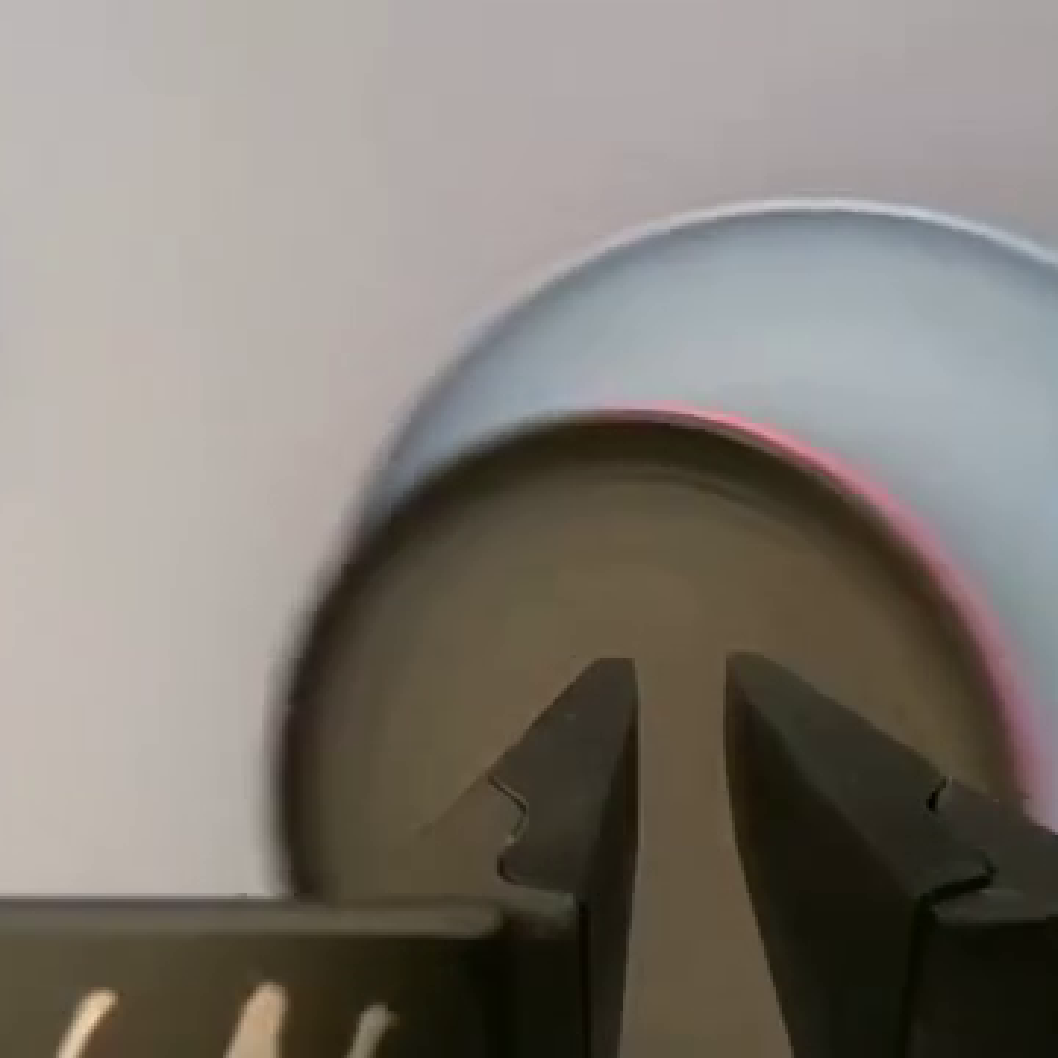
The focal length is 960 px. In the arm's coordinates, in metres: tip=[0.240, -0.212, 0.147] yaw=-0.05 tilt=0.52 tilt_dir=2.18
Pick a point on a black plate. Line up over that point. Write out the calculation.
Black plate: at (645, 539)
Going straight down, the gripper lands at: (801, 648)
Offset right in the picture ≈ -0.038 m
Offset up in the picture ≈ 0.027 m
Picture right, in the arm's axes = (cos(yaw), sin(yaw)) = (cos(-0.05), sin(-0.05)) = (0.999, -0.050)
Picture up, in the arm's axes = (-sin(yaw), cos(yaw)) = (0.050, 0.999)
Move = offset right × picture right + offset up × picture up = -0.038 × (0.999, -0.050) + 0.027 × (0.050, 0.999) = (-0.037, 0.029) m
Goal = tip + move = (0.240, -0.212) + (-0.037, 0.029) = (0.203, -0.183) m
Distance to move = √((-0.037)² + 0.029²) = 0.047 m
Already lined up (within 0.02 m)? 0.047 ≥ 0.02, so no
